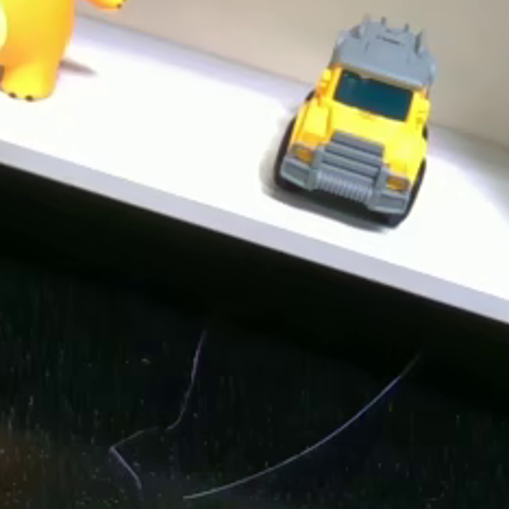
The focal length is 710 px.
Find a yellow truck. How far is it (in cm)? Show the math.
Location: (359, 118)
Edges: (311, 92), (427, 138)
Apparent span = √((427 − 311)² + (138 − 92)²) = 125 px
Real span ≈ 5.3 cm
Depth = focal length × real span ÷ apparent span = 710 × 5.3 ÷ 125 = 30.1 cm
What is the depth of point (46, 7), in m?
0.318
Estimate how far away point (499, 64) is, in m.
0.423
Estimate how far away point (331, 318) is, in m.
0.418
